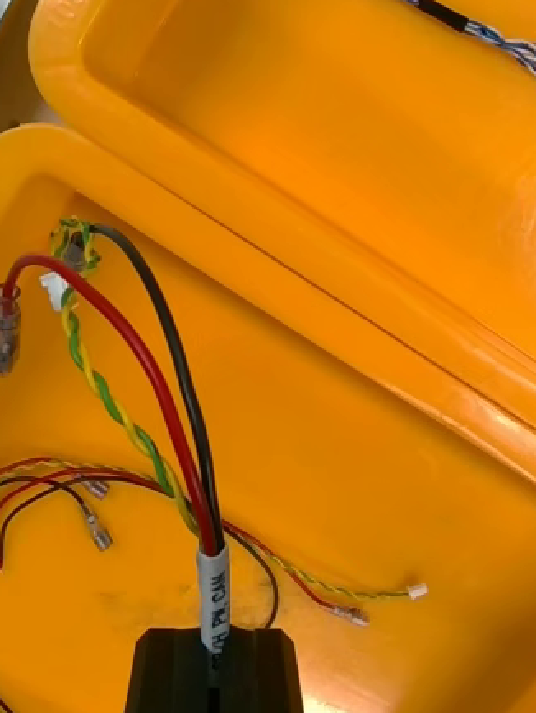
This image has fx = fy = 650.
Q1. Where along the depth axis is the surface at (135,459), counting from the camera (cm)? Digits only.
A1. 28.2

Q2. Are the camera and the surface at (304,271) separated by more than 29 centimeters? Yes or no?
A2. no

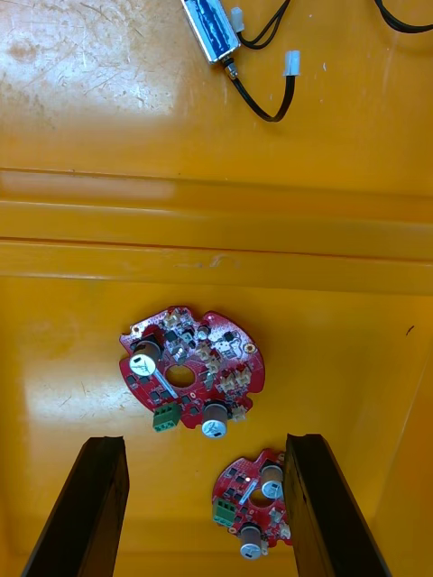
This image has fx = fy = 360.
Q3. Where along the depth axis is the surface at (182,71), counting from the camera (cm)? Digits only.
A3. 17.4

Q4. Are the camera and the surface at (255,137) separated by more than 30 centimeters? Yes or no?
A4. no

